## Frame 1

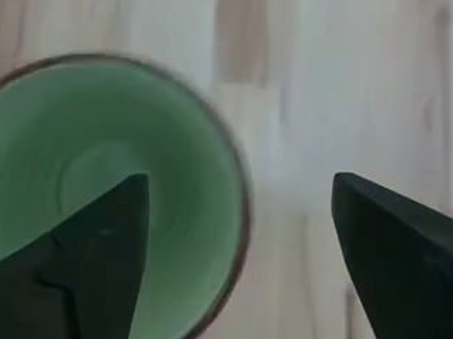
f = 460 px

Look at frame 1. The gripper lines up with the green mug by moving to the left.
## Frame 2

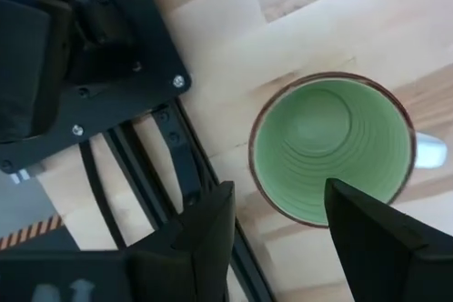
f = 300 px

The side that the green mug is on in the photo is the right.
